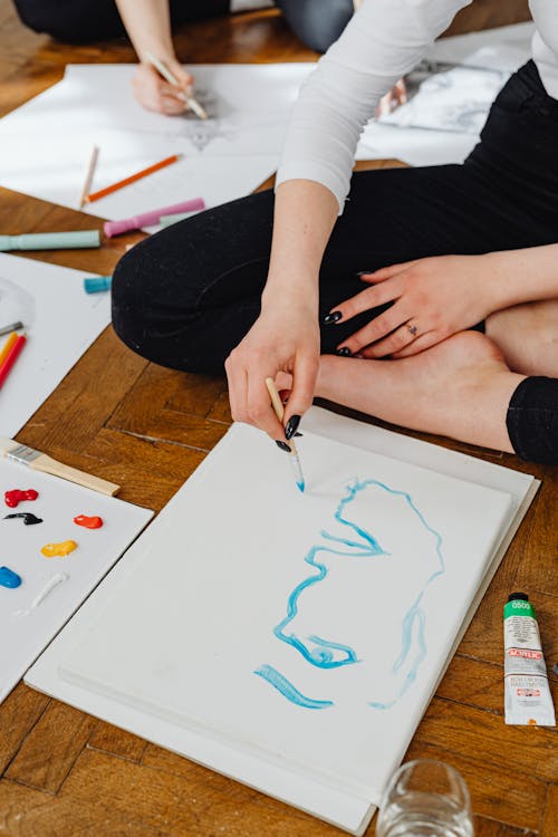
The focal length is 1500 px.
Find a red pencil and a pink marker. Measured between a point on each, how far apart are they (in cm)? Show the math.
Red pencil: pixel (132, 179), depth ≈ 220.9 cm
Pink marker: pixel (152, 217), depth ≈ 210.0 cm
Difference across the image ≈ 8.0 cm
Depth difference = 220.9 − 210.0 = 10.9 cm
Straight-line distance = √(difference across the image² + depth difference²) = √(8.0² + 10.9²) = 13.5 cm
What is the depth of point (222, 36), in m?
2.68
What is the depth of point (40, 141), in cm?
231.4
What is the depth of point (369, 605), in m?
1.52
